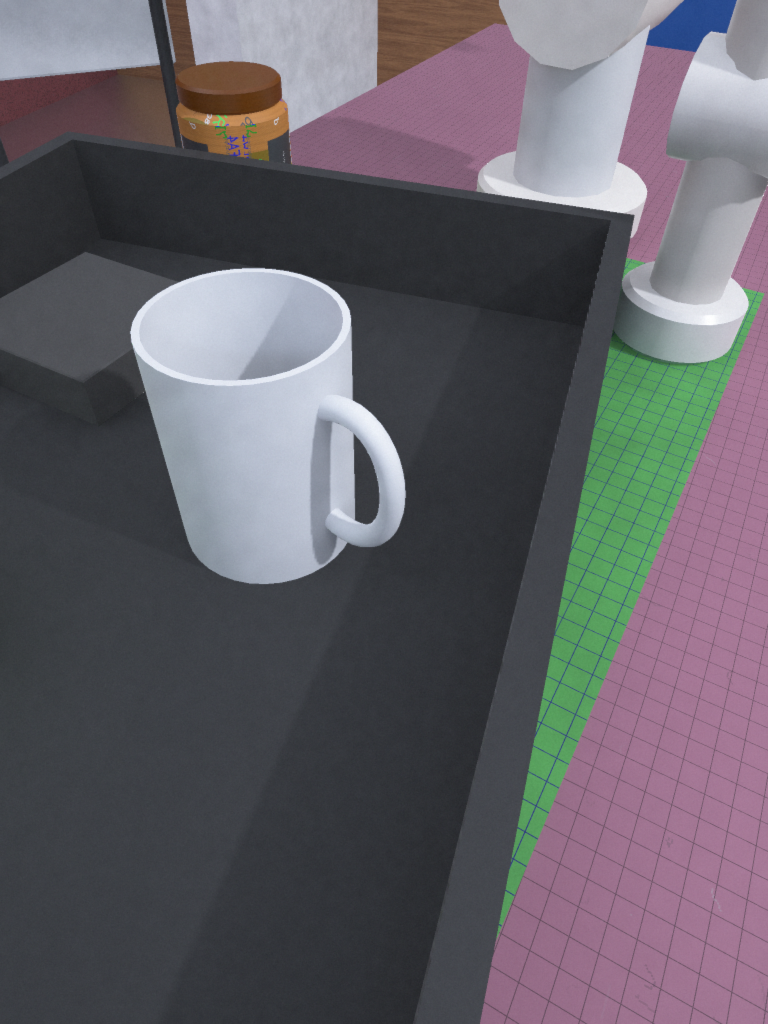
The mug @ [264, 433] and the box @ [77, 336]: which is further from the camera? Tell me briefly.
The box, I'd say.
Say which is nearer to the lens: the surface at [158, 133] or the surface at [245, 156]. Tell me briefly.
The surface at [245, 156] is closer to the camera.
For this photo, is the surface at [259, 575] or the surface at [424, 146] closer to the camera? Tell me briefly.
Should be the surface at [259, 575].
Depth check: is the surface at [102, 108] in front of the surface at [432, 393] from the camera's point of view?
No
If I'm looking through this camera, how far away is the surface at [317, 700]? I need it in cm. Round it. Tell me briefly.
It's about 28 cm away.
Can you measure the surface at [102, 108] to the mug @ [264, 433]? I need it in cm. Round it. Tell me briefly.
~383 cm
